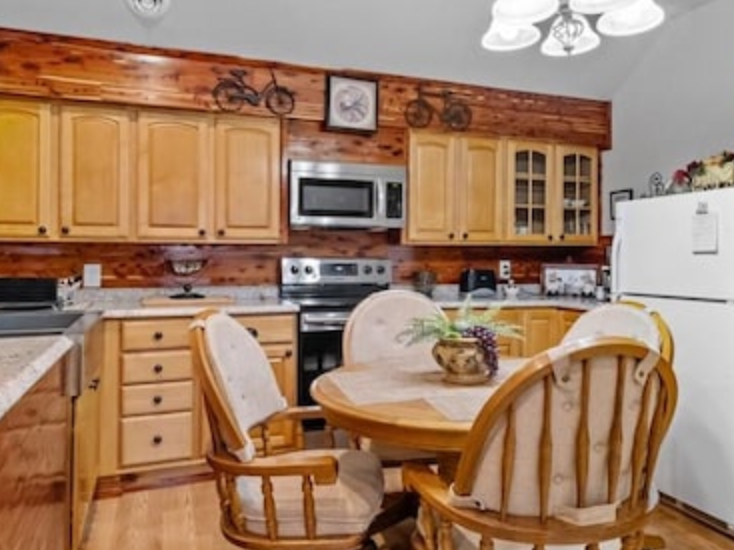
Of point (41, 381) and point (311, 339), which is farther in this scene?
point (311, 339)

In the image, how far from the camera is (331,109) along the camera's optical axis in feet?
12.5

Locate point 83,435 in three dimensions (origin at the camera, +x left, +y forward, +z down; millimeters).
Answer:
(1089, 2144, 615)

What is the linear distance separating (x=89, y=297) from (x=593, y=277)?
3.53 m

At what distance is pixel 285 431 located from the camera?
3.33m

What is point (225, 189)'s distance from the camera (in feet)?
11.7

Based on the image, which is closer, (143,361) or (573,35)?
(573,35)

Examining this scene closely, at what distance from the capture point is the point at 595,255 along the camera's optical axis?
4608 mm

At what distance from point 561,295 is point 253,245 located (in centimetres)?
240

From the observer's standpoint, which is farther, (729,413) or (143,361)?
(143,361)

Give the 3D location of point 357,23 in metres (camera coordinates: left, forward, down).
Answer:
(0.06, 3.58, -1.61)

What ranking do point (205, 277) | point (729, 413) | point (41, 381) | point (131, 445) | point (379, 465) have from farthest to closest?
point (205, 277) > point (131, 445) > point (729, 413) > point (379, 465) > point (41, 381)

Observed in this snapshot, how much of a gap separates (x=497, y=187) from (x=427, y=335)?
256 cm

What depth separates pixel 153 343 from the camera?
9.87ft

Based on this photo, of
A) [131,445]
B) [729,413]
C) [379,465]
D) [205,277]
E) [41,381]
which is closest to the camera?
[41,381]

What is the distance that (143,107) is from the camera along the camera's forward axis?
339 cm

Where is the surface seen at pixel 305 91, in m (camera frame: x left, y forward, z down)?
(0.42, 3.78, -1.24)

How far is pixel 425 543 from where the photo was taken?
1390 millimetres

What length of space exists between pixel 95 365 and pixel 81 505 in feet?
1.90

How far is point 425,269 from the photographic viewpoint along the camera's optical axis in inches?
169

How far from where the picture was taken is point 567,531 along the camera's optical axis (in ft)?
3.78

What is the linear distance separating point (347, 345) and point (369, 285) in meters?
1.57

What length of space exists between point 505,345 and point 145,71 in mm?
2878
